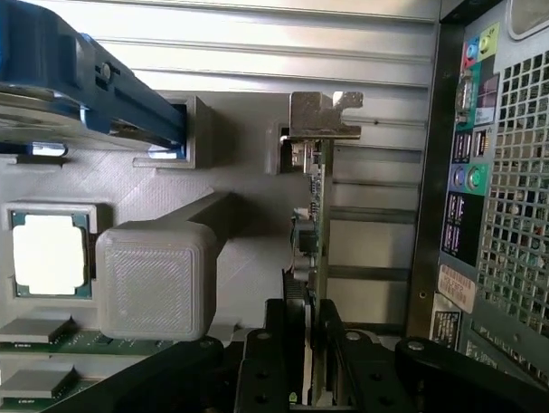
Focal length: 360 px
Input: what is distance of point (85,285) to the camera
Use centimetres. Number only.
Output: 21.8
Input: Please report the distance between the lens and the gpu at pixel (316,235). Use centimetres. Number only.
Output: 15.1
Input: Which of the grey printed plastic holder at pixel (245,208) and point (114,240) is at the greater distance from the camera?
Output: grey printed plastic holder at pixel (245,208)
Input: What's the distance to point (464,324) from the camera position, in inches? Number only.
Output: 8.0
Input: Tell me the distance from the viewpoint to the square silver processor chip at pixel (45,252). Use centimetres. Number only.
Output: 21.2
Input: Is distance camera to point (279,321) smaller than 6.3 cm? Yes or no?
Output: No
